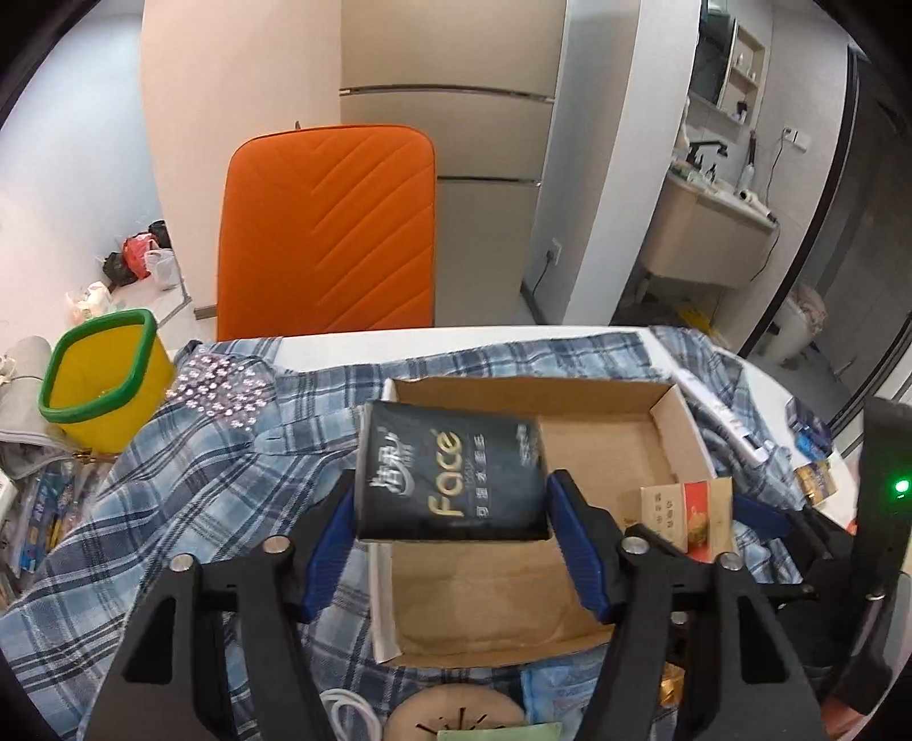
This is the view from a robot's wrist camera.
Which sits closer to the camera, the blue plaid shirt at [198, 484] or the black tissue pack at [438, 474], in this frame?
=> the black tissue pack
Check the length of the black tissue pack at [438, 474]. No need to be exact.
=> 2 in
